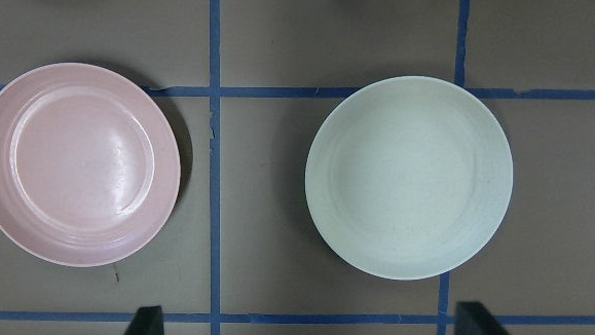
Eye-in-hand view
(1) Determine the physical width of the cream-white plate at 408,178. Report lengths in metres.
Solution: Just about 0.202 m.
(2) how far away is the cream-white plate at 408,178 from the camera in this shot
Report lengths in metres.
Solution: Looks like 0.484 m.
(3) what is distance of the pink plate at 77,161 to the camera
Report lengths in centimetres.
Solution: It's about 48.9 cm away.
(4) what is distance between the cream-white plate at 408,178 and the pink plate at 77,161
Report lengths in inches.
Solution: Straight line: 13.4 in.
